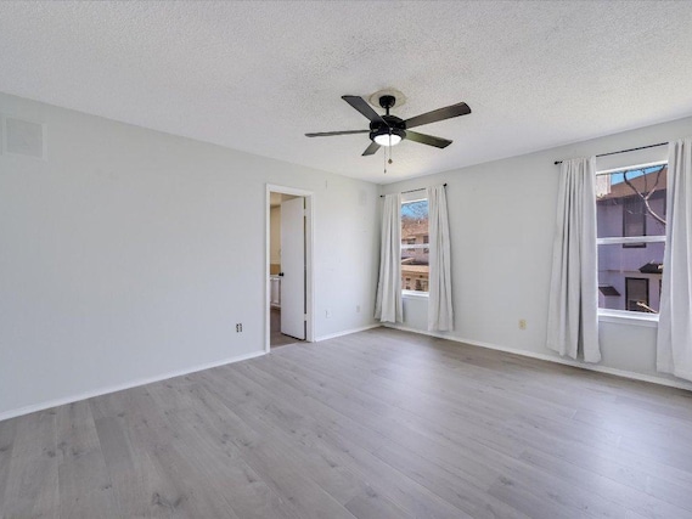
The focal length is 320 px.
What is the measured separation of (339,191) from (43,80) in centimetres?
343

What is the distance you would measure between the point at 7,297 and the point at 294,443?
2.60 m

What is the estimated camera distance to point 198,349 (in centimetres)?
370

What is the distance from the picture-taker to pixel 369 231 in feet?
18.4

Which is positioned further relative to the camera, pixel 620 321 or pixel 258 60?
pixel 620 321

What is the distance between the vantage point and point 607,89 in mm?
2408

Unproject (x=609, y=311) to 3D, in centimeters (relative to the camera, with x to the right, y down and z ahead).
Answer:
(294, 58, 337)

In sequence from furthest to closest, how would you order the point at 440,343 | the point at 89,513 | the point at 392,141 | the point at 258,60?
the point at 440,343, the point at 392,141, the point at 258,60, the point at 89,513

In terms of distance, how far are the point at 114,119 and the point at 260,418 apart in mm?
3095

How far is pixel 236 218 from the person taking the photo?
3989mm

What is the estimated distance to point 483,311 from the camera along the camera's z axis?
4396mm

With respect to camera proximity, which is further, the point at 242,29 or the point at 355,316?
the point at 355,316

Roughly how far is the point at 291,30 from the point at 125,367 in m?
3.30

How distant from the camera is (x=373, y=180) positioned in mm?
5481

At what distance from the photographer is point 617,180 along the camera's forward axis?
337 cm

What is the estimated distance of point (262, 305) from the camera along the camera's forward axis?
4.23 metres

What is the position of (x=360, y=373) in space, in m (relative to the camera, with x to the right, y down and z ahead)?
(0.17, 1.25, 3.46)

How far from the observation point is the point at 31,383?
2787 mm

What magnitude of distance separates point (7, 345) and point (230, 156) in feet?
8.71

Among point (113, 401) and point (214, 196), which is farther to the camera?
point (214, 196)

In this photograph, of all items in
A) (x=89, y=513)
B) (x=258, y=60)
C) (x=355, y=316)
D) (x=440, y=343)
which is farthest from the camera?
(x=355, y=316)

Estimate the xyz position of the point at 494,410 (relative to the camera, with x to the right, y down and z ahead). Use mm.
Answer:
(1247, 1263, 2590)

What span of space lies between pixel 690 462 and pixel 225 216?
449 cm
